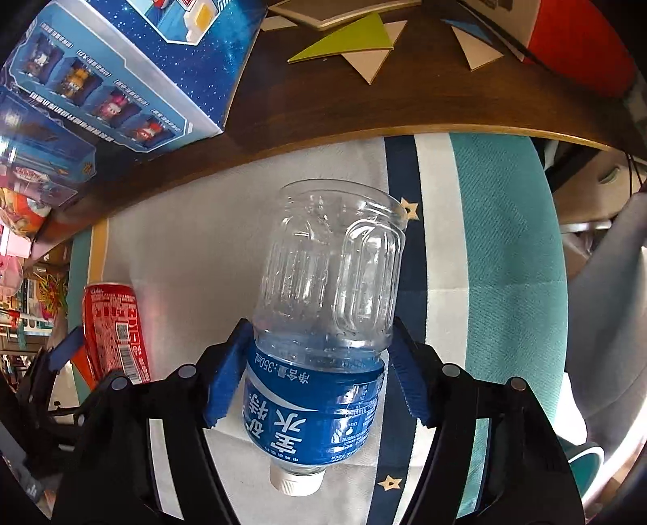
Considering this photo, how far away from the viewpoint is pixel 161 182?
0.585 ft

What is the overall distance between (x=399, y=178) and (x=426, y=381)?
118 mm

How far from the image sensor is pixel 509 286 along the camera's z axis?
118 mm

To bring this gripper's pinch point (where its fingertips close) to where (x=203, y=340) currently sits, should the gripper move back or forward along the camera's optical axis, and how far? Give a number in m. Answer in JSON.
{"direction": "forward", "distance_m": 0.033}

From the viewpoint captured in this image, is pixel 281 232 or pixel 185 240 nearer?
pixel 281 232

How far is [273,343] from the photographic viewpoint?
0.283 feet

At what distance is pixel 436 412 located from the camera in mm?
60

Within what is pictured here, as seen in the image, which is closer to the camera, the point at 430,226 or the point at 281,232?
the point at 281,232

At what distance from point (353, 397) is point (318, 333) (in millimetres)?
30

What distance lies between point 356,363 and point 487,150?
0.519 feet

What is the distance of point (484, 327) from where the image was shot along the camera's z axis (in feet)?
0.391

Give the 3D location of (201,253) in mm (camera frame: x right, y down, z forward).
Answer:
(-89, -5, 172)

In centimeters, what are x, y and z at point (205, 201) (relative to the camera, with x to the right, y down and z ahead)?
(-9.0, -4.6, 17.7)

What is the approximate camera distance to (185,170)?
172 mm

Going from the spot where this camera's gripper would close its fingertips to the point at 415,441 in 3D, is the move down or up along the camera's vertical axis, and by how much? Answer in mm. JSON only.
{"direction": "down", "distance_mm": 75}

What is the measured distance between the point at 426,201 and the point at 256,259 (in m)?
0.113

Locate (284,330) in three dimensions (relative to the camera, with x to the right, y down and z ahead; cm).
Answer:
(-1.3, 2.5, 8.6)

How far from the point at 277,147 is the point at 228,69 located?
98mm

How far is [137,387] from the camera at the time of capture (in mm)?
63

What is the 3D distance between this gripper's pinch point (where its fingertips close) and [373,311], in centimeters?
4.7

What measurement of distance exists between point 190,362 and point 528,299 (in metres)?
0.243

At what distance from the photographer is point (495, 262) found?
0.123 meters

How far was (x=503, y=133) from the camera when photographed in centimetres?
12.1

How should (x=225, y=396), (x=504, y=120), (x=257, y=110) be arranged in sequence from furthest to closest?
(x=257, y=110) > (x=504, y=120) > (x=225, y=396)

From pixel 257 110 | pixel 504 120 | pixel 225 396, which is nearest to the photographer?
pixel 225 396

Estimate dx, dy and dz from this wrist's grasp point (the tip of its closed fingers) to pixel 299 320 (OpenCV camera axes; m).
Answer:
(-0.008, -0.015, -0.044)
